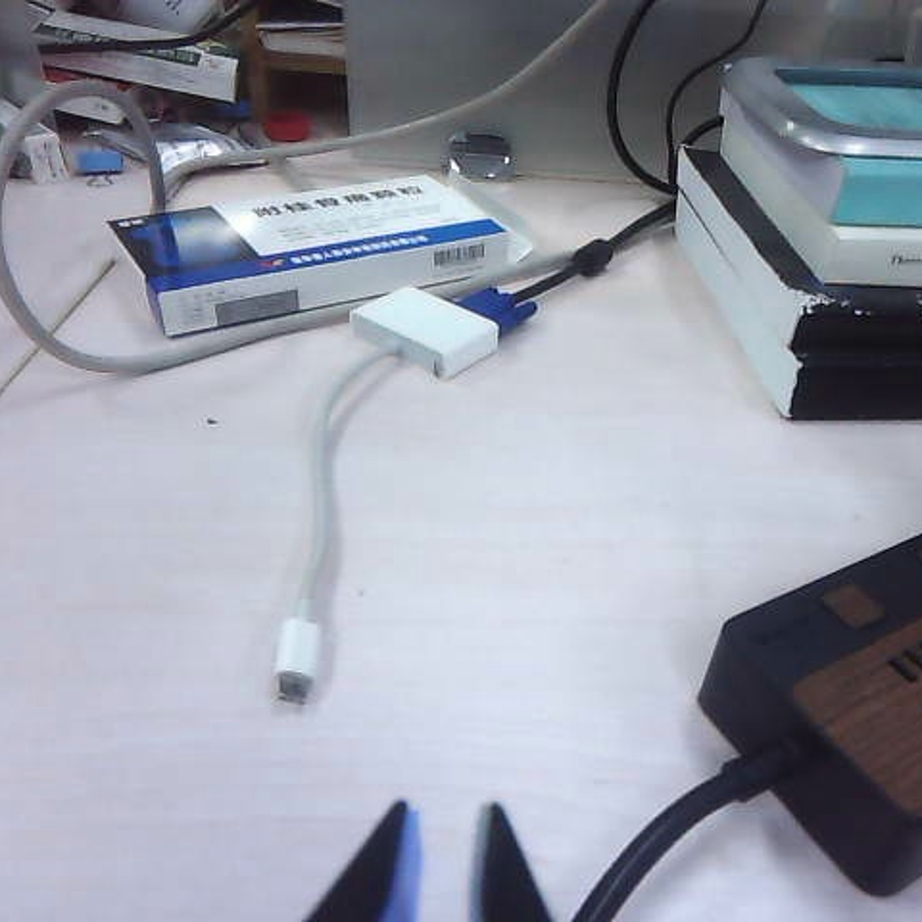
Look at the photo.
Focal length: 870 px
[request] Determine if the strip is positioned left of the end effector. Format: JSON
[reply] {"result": false}
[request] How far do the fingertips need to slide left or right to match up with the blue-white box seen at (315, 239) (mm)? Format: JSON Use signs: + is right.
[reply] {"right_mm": -108}
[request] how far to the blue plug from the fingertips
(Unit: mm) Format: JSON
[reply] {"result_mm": 351}
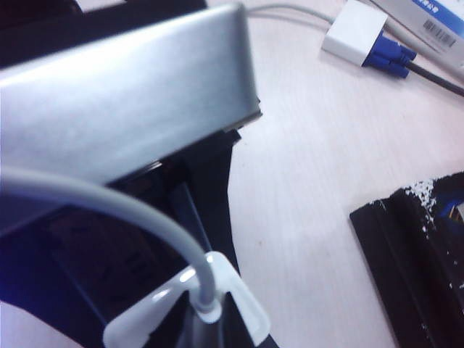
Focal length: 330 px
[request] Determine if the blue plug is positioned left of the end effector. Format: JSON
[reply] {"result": false}
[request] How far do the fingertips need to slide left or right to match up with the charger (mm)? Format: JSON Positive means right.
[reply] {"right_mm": -17}
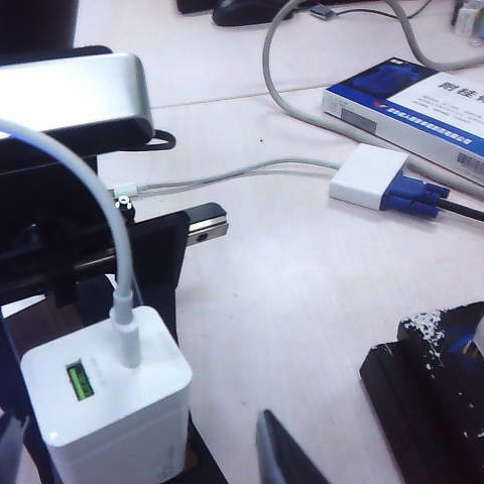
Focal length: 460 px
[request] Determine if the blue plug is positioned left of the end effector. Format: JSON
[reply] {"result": false}
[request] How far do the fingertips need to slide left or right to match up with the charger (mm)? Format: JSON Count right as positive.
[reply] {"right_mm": -12}
